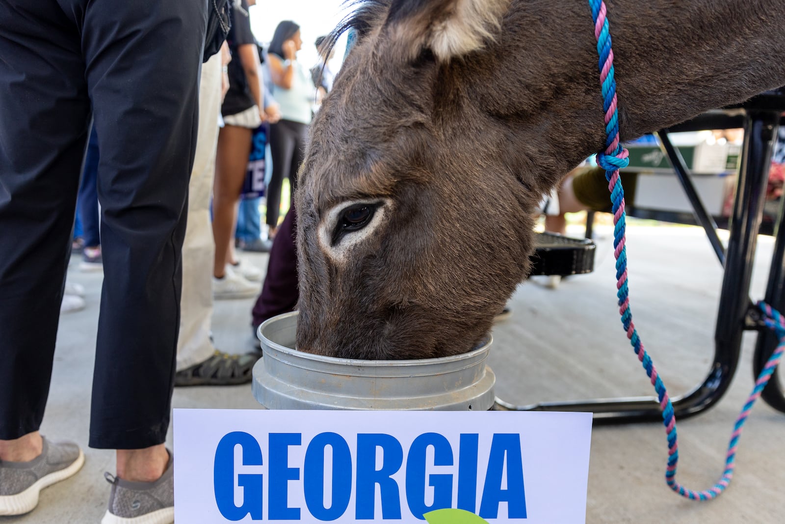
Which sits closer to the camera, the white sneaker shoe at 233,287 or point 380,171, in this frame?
Point 380,171
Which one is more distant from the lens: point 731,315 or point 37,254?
Point 731,315
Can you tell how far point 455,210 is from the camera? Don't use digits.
One hundred twenty-eight centimetres
